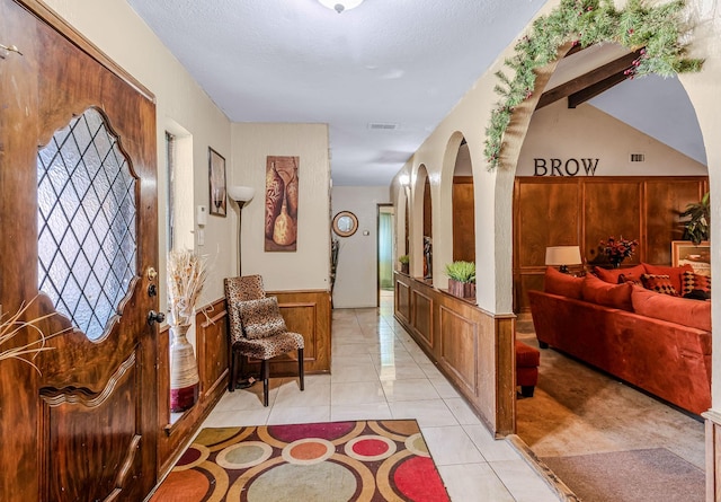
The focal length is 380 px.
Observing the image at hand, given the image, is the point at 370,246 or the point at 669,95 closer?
the point at 669,95

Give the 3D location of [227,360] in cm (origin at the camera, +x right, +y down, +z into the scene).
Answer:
(-124, 101, 349)

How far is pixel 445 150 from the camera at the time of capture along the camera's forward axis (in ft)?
12.0

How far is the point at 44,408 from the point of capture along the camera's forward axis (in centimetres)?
130

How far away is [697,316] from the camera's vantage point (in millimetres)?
2701

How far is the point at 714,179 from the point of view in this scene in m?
1.14

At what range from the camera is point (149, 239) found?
200cm

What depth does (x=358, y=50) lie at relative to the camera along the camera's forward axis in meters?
2.38

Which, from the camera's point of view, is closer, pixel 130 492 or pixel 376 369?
pixel 130 492

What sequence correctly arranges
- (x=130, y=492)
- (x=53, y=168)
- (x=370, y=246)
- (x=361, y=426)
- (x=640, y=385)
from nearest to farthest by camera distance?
(x=53, y=168)
(x=130, y=492)
(x=361, y=426)
(x=640, y=385)
(x=370, y=246)

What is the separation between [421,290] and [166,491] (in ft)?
10.9

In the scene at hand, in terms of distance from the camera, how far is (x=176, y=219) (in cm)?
273

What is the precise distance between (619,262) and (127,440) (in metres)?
6.83

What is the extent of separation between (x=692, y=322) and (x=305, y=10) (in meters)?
3.31

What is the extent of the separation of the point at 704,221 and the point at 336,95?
633 cm

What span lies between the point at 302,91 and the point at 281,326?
6.68ft

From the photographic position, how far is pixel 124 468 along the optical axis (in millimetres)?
1758

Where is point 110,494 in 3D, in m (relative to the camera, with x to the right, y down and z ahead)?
(-1.11, 1.08, 1.67)

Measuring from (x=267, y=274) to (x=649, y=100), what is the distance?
5542mm

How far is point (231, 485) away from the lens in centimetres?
205

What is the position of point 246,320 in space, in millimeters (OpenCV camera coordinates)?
(-999, 610, 3281)

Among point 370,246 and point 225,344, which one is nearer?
point 225,344

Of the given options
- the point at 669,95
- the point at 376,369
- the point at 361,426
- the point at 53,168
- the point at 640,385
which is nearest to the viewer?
the point at 53,168
